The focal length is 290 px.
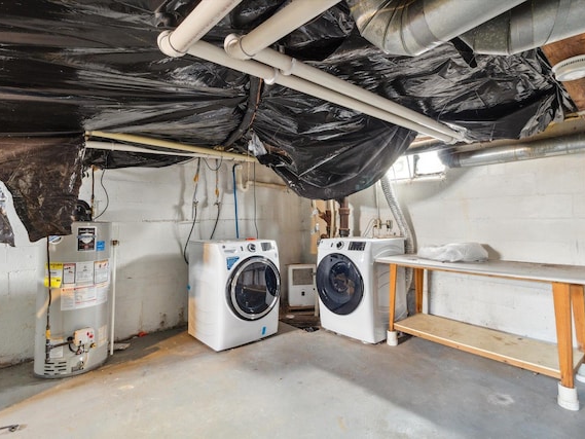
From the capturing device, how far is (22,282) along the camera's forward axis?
2.40 metres

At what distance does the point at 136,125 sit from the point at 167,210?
1500mm

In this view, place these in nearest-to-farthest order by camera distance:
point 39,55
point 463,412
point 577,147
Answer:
point 39,55, point 463,412, point 577,147

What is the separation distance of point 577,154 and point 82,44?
3.17 meters

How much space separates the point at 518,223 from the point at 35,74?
332cm

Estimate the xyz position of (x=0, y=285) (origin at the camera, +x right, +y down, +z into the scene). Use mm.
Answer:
(-2297, 518, 2305)

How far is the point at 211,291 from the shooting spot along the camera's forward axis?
266 centimetres

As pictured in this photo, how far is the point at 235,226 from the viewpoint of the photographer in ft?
12.2

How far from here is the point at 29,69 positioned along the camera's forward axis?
43.4 inches

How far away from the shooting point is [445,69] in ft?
4.51

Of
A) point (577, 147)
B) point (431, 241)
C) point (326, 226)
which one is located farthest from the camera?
point (326, 226)

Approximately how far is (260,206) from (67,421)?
9.16 ft

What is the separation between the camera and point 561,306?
1815mm

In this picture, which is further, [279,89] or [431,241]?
[431,241]

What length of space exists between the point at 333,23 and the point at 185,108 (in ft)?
3.02

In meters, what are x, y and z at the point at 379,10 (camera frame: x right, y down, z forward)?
(0.26, -0.61, 0.87)

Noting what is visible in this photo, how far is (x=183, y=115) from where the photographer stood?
67.1 inches

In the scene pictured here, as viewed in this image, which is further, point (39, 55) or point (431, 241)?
point (431, 241)

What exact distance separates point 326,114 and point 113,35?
4.03ft

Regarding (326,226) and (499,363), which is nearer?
(499,363)

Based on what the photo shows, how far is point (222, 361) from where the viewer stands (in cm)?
243

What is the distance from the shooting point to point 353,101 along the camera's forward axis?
1.56 meters

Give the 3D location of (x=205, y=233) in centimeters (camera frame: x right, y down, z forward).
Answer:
(-103, 17, 346)
